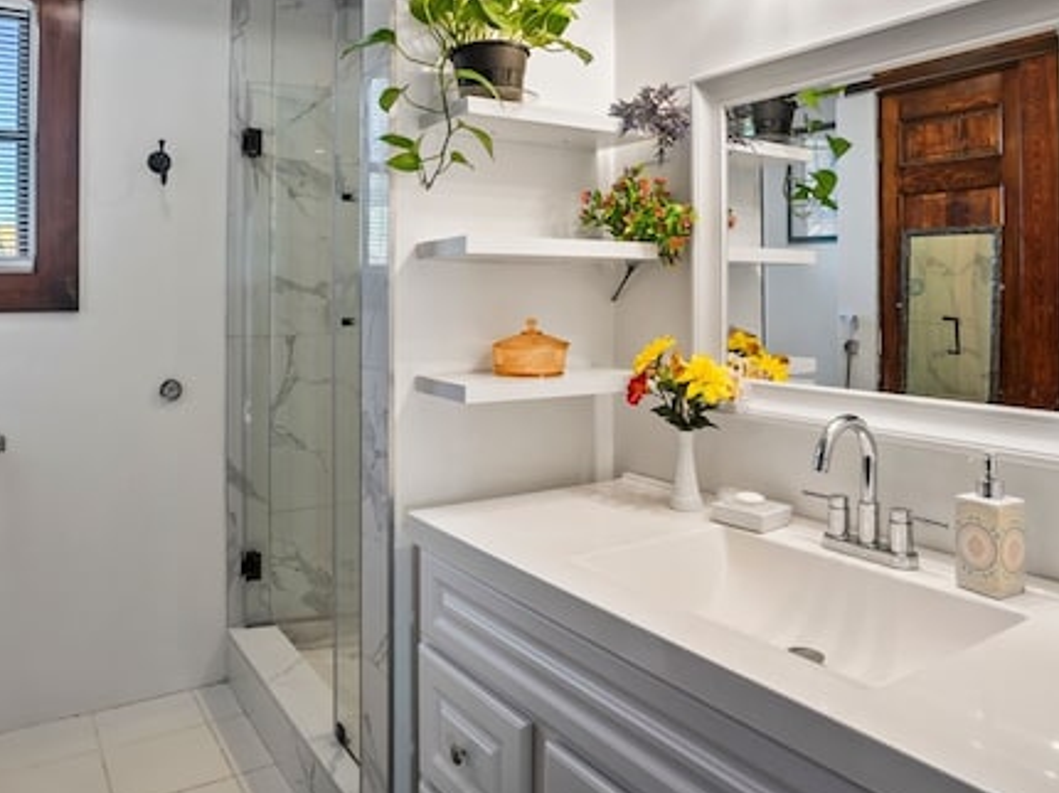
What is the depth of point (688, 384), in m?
1.550
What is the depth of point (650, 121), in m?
1.682
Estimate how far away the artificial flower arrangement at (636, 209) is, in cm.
170.9
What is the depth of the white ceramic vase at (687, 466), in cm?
157.2
